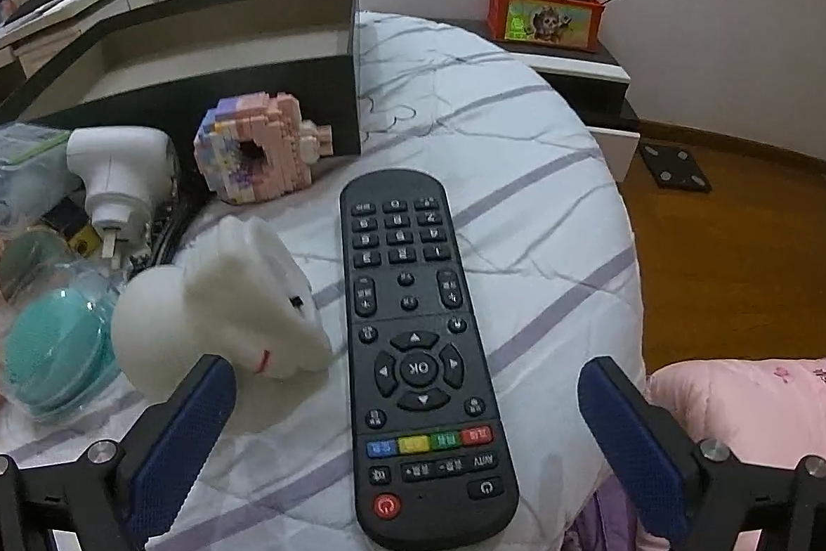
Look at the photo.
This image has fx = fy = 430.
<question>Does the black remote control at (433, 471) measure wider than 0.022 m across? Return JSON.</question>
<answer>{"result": true}</answer>
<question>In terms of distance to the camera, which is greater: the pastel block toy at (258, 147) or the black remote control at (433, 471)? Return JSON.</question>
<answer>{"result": "pastel block toy"}</answer>
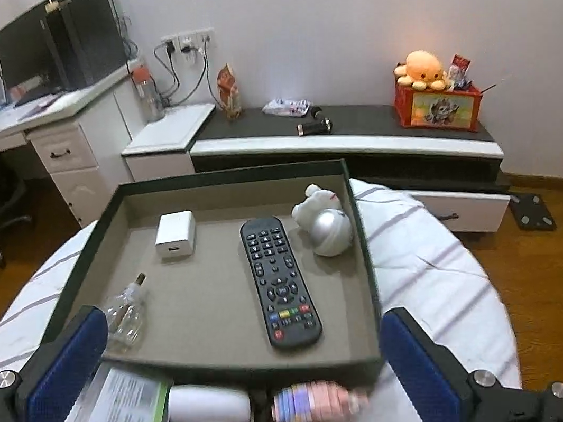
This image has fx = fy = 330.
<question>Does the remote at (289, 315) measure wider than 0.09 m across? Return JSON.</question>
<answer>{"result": false}</answer>
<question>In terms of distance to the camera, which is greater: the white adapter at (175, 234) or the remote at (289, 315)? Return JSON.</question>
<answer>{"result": "white adapter"}</answer>
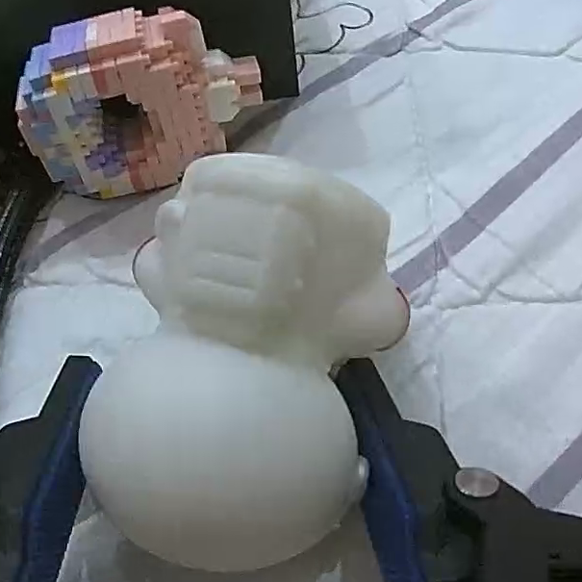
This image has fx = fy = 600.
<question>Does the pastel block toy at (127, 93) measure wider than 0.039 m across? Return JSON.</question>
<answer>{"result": true}</answer>
